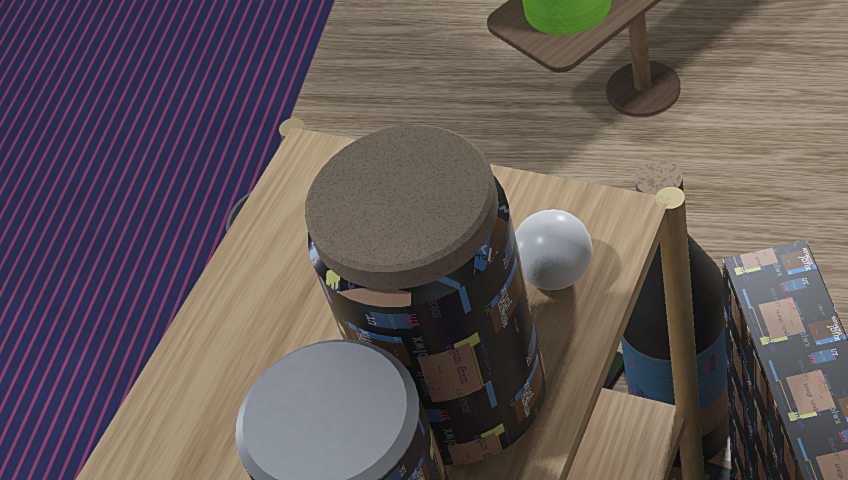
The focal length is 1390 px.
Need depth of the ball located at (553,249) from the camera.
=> 66.8 cm
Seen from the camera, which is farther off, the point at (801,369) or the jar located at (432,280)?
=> the point at (801,369)
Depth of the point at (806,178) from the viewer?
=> 125.1 cm
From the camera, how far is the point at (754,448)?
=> 93.7 cm
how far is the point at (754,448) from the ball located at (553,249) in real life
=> 34.2 cm
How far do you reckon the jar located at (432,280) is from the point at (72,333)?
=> 174.1 cm
